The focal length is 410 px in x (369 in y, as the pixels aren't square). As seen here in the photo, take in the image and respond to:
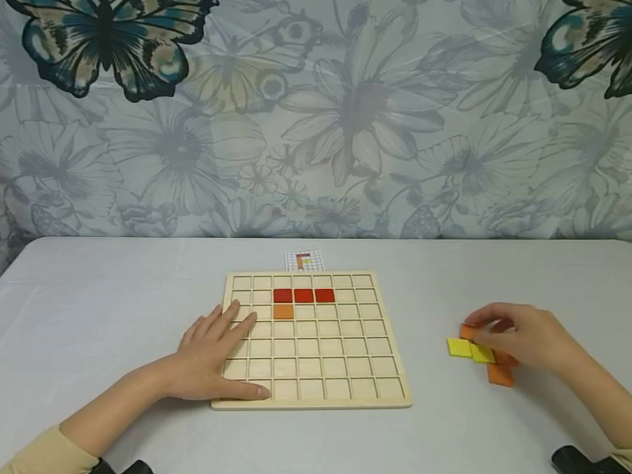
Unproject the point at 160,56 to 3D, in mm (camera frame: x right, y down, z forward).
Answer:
(-193, -250, 485)

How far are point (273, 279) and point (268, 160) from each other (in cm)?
19.7

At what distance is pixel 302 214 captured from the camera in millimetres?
683

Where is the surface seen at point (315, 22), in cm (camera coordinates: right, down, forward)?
(0.0, -27.7, 46.4)

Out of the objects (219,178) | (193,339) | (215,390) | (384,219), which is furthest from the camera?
(384,219)

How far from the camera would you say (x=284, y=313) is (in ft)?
1.84

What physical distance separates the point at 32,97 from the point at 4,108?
0.05 m

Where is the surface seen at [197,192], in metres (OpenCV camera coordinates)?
(-0.189, -0.078, 0.638)

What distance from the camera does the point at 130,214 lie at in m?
0.64

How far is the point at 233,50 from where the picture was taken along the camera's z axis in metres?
0.48

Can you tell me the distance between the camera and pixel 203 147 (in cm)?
58.1

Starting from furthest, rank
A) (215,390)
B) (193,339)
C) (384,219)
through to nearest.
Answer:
(384,219) → (193,339) → (215,390)

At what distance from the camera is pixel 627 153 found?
65.1 cm

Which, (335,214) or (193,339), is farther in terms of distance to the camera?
(335,214)

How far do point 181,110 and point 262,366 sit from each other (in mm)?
386

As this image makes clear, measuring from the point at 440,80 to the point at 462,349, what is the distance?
370 mm

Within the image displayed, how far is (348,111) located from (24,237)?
1.941 feet

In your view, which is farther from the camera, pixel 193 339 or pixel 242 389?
pixel 193 339

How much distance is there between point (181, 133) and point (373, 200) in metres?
0.31

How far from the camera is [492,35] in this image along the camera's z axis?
47.0 cm

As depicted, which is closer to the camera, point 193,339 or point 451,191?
point 193,339

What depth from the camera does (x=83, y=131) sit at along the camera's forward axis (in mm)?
523

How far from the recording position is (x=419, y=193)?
63.6 centimetres
